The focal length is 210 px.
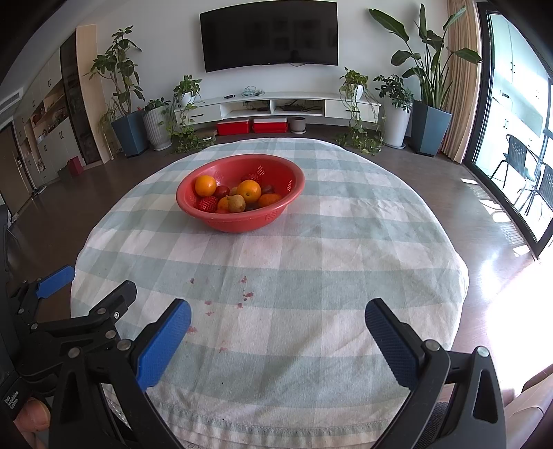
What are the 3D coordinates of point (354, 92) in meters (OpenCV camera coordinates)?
(0.674, -1.294, 1.431)

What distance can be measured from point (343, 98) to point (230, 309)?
78.13 inches

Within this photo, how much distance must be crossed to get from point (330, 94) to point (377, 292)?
2.17 meters

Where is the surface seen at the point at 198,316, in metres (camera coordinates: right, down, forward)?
(-0.088, 0.085, 0.215)

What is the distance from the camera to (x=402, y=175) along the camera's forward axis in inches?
54.28

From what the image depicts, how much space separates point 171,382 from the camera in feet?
0.51

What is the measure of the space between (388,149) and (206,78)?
2.02m

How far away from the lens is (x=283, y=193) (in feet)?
1.14

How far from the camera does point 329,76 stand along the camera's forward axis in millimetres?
1629

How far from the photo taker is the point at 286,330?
0.667 feet

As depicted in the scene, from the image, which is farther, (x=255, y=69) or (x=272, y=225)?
(x=255, y=69)

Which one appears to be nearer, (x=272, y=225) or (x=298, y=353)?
(x=298, y=353)

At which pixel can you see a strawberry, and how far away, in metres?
(206, 204), 0.308 metres

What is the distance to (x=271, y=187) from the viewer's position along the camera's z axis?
0.37m

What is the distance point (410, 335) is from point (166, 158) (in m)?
2.25

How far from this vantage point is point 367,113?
1553mm

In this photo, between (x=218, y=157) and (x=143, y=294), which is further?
(x=218, y=157)

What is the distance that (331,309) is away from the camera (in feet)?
0.71
